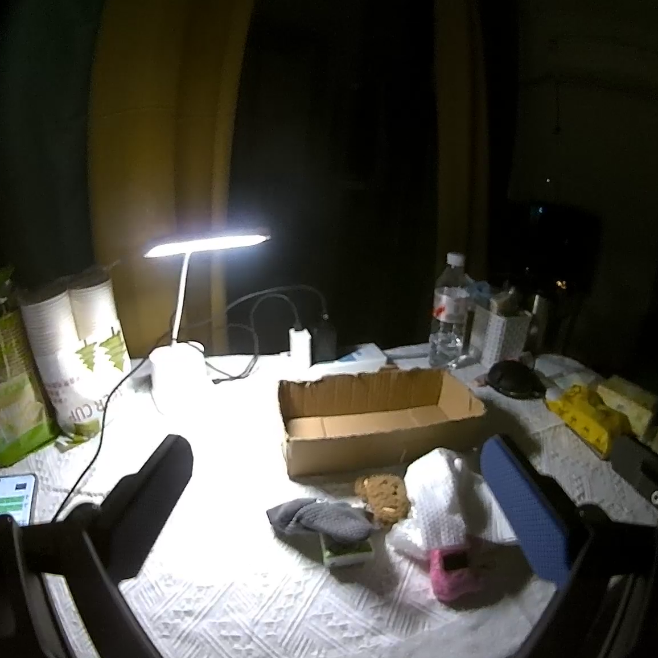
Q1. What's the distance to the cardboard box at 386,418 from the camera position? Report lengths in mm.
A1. The camera is 511mm from the cardboard box at 386,418.

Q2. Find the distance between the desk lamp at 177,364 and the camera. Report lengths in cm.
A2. Looks like 50.1cm.

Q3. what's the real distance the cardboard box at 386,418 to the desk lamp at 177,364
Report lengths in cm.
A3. Straight line: 33.1cm.

